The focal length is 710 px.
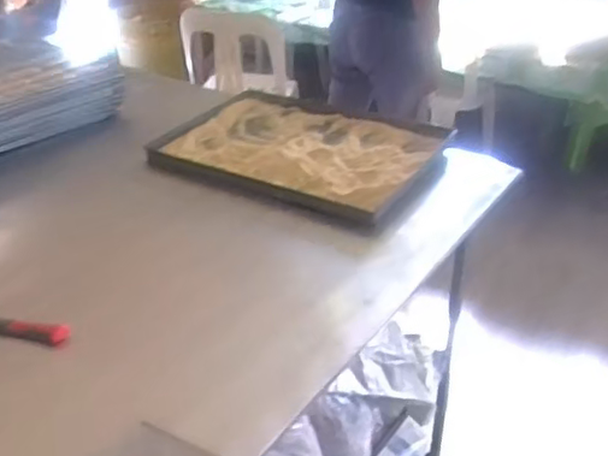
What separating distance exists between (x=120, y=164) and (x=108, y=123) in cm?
15.9

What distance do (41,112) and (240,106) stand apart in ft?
1.28

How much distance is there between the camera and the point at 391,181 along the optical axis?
3.706 feet

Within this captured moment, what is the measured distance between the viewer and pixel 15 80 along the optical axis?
1.36 m

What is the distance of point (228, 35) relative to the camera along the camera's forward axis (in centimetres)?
252.7

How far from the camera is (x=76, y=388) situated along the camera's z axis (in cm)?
78.9

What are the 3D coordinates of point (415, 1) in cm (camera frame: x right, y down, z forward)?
(31.3, -63.4, 200.2)

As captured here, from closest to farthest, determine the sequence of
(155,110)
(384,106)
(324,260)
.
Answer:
(324,260)
(155,110)
(384,106)

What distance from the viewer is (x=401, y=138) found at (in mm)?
1335

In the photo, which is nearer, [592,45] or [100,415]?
[100,415]

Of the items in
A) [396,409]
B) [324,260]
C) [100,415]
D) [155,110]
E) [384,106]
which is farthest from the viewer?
[384,106]

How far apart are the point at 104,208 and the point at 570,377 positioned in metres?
1.59

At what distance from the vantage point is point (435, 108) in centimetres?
255.6

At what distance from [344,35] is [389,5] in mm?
203

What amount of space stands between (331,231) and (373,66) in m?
1.26

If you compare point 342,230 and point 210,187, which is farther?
point 210,187

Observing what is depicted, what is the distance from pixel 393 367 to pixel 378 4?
1201 mm

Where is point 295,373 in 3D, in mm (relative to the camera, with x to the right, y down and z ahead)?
(-10, 167, 817)

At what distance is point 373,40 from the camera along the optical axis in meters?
2.14

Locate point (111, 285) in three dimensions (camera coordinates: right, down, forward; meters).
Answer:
(-0.241, 0.072, 0.878)

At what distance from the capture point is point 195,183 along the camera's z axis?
118.6 centimetres

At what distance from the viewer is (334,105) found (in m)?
2.36
